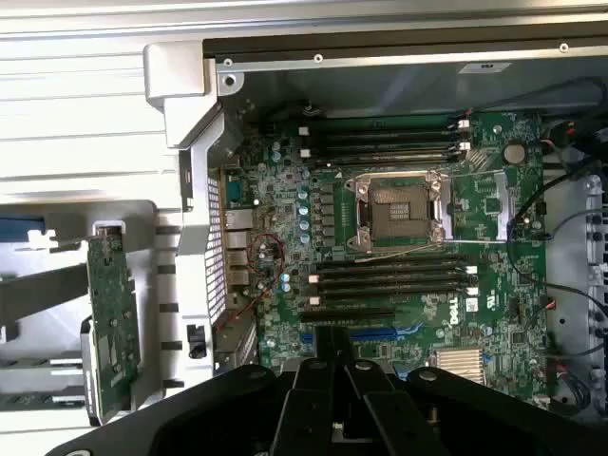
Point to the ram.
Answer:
(389,278)

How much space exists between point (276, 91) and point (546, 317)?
0.332m

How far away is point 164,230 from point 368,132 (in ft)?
0.735

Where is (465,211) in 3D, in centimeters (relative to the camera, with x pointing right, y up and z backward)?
(15.7, 2.0, -35.9)

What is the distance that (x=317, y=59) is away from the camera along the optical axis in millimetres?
206

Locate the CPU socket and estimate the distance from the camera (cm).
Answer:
(399, 204), 35.8 cm

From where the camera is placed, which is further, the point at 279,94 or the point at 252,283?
the point at 252,283

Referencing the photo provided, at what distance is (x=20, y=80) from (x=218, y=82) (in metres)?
0.301

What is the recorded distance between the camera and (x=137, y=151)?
0.377 meters

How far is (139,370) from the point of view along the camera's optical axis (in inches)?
14.23

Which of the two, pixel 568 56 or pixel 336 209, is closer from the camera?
pixel 568 56

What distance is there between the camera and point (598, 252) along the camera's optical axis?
0.348m

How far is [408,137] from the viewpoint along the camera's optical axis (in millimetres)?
355

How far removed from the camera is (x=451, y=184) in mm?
356

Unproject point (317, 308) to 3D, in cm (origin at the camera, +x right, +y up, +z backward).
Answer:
(1.4, -7.3, -36.2)

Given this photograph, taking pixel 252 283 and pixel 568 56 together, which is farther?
pixel 252 283

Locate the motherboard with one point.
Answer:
(484,180)

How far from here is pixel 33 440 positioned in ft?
1.266

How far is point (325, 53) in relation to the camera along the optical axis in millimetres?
206

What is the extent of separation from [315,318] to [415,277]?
4.08 inches
